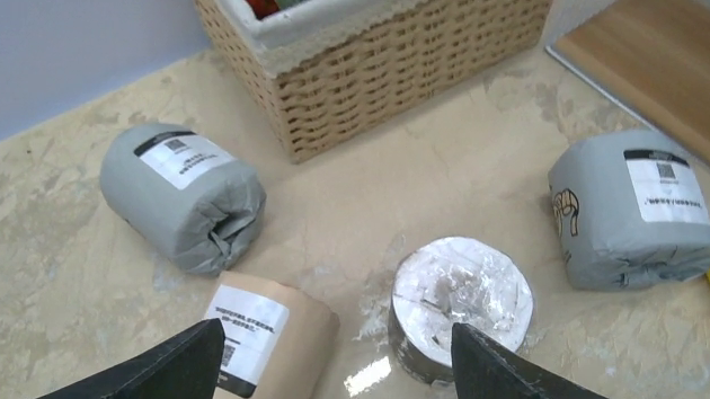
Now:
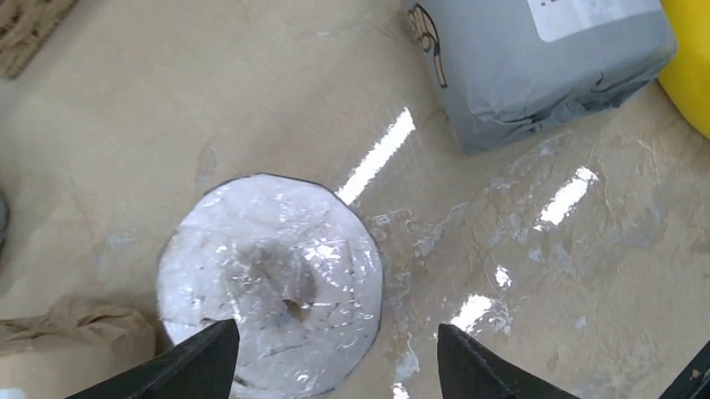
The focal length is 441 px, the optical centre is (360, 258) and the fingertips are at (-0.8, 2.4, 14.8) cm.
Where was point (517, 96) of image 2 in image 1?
[624, 244]
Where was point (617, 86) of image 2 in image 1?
[682, 264]
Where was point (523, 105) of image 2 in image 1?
[627, 250]
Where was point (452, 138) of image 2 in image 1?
[564, 276]
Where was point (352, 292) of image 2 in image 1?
[512, 317]
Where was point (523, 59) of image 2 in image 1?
[631, 226]
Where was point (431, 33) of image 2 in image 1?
[573, 204]
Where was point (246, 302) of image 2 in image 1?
[451, 298]
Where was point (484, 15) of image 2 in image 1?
[611, 200]
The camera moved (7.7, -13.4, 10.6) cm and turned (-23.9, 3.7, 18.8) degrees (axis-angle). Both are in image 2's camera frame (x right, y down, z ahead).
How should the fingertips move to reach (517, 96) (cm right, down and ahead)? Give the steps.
Match in image 1: (624, 244)
Lens distortion: small
Corrected for the turn = (624, 244) rotated by (23.9, -3.7, -18.8) degrees = (570, -42)
Disparity in y = -42 − 96 = -138 px
Pixels from centre = -42 − 258 = -300 px
Depth = (focal length × move down − pixels from centre × move ahead) / disparity = (441 × (-13.4) − (-300) × 10.6) / (-138) = (-5909.4 − (-3180)) / (-138) = -2729.4 / (-138) = 19.8 cm
Right of the camera ≈ 7.2 cm
Down from the camera ≈ -7.3 cm
Offset = (right, down, depth) − fingertips = (7.2, -7.3, 19.8) − (-0.8, 2.4, 14.8) = (8.0, -9.7, 5.0) cm
Between the fingers? no
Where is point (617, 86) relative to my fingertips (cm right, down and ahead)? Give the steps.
Match in image 1: (682, 264)
Lens distortion: small
Corrected for the turn = (682, 264) rotated by (23.9, -3.7, -18.8) degrees = (633, -38)
Disparity in y = -38 − 86 = -124 px
Pixels from centre = -38 − 258 = -296 px
Depth = (focal length × move down − pixels from centre × move ahead) / disparity = (441 × (-13.4) − (-296) × 10.6) / (-124) = (-5909.4 − (-3137.6)) / (-124) = -2771.8 / (-124) = 22.4 cm
Right of the camera ≈ 13.3 cm
Down from the camera ≈ -8.8 cm
Offset = (right, down, depth) − fingertips = (13.3, -8.8, 22.4) − (-0.8, 2.4, 14.8) = (14.1, -11.2, 7.6) cm
Between the fingers? no
